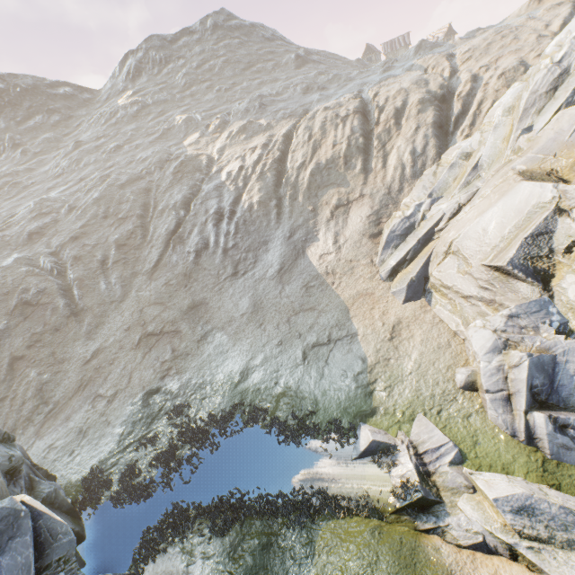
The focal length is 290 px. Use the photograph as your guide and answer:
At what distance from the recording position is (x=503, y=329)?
11203 mm

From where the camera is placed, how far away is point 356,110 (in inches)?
1264

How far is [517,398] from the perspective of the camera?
9.82m

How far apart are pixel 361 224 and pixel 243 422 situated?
16.3m

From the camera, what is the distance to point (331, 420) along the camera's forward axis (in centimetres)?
1273

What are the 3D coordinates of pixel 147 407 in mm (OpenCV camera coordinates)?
(-8193, 7034, 16859)

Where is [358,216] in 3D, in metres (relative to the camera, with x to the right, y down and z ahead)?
(5.76, -5.76, 23.17)

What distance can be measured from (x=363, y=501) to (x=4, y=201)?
65444 millimetres

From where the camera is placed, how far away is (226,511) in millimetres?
10477

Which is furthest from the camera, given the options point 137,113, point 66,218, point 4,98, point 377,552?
point 4,98

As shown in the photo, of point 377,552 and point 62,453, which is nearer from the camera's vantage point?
point 377,552

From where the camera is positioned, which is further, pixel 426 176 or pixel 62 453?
pixel 426 176

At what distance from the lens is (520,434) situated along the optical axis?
9.48 meters

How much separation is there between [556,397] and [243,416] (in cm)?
1248

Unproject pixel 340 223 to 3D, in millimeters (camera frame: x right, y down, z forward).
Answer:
(4407, -5296, 23703)

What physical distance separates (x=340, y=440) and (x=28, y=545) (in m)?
9.60

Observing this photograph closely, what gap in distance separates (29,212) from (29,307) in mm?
22086

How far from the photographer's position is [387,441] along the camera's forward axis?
1084cm

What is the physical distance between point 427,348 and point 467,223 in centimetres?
696

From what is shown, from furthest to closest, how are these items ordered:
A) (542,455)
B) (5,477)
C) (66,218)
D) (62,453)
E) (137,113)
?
(137,113) > (66,218) > (62,453) > (5,477) > (542,455)

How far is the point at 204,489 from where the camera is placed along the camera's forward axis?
12.1m

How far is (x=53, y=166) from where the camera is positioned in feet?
178

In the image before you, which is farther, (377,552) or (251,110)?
(251,110)
